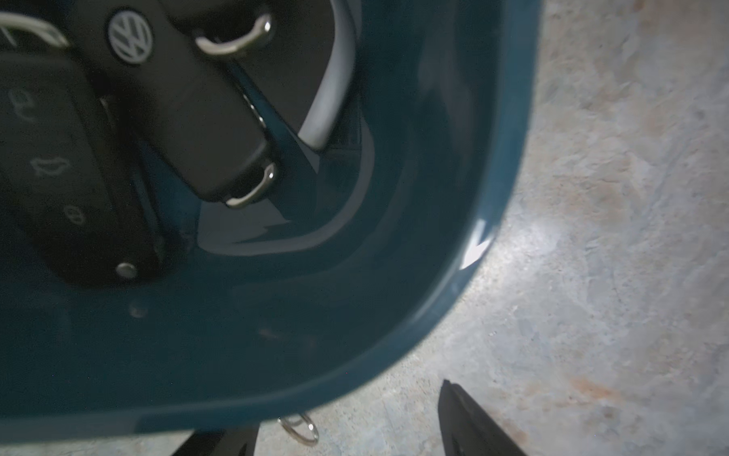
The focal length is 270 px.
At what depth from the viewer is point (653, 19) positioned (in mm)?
97

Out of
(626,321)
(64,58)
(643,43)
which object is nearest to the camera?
(64,58)

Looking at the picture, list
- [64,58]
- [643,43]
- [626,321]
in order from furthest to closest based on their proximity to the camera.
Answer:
[626,321] > [643,43] > [64,58]

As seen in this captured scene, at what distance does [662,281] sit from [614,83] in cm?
7.9

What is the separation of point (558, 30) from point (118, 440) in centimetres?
23.2

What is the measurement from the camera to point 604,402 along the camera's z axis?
0.13m

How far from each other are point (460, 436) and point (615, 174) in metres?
0.10

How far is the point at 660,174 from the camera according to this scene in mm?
108

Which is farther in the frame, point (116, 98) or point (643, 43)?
point (643, 43)

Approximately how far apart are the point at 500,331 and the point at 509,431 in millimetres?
50

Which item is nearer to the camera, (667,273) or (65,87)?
(65,87)

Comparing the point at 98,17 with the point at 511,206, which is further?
the point at 511,206

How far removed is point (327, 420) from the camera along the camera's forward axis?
4.66 inches

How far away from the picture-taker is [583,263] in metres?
0.11

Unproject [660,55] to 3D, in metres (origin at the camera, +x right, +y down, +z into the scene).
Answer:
(0.100, -0.054, 0.099)

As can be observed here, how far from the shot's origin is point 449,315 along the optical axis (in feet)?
0.37

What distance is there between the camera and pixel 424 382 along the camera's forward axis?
118mm

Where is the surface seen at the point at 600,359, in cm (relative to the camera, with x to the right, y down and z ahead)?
(10.4, 5.4, 12.2)

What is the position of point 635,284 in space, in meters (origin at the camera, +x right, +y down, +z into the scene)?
(0.112, 0.022, 0.116)

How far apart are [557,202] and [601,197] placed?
17 mm

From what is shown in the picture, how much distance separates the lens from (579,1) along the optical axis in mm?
94

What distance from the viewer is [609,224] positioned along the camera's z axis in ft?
0.36
